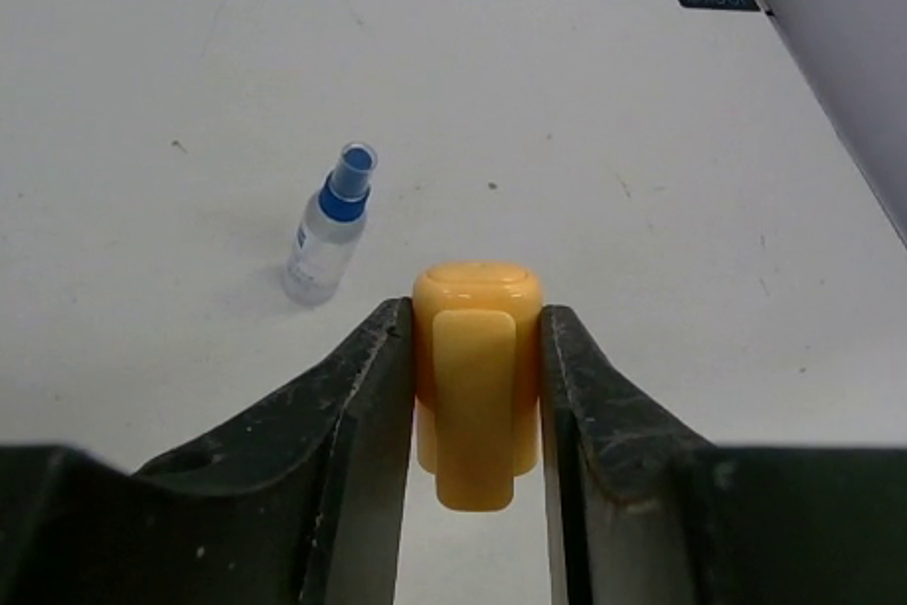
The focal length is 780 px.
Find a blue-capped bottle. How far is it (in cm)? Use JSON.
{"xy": [334, 216], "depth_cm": 38.1}
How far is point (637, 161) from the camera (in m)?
0.62
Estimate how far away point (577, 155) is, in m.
0.60
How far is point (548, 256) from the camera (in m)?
0.54
